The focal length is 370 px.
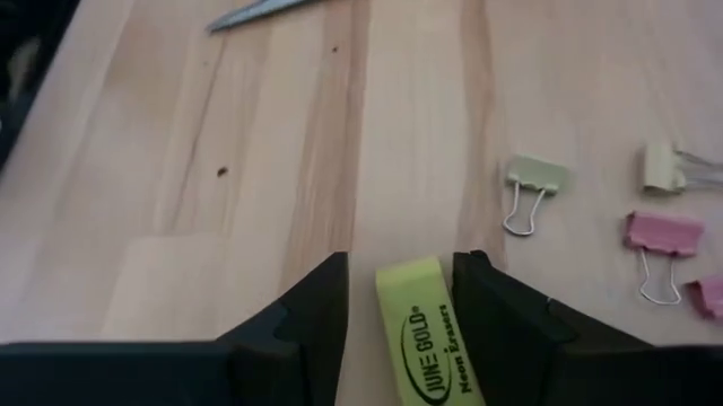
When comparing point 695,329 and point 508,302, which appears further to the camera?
point 695,329

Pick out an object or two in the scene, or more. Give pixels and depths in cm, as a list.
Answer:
- yellow eraser (427, 337): 9.5 cm

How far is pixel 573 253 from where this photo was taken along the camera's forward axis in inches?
4.30

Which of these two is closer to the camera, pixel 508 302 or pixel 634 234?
pixel 508 302

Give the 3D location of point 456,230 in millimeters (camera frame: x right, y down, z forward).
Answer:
(30, 8, 117)

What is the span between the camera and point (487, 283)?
8.2 cm

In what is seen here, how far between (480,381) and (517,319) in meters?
0.027

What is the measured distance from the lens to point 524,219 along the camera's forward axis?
4.53 inches

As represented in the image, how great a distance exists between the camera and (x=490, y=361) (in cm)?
8.0

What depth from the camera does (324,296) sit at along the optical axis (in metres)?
0.076

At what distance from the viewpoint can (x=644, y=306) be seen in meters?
0.102

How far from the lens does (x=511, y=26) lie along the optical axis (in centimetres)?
14.2

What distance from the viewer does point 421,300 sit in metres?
0.099

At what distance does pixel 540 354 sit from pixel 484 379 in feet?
0.089

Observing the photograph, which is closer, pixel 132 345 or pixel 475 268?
pixel 132 345

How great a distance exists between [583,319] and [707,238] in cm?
7.3

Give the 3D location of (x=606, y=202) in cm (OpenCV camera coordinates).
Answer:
(7.6, -0.1, 11.3)

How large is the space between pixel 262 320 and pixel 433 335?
4.9 centimetres
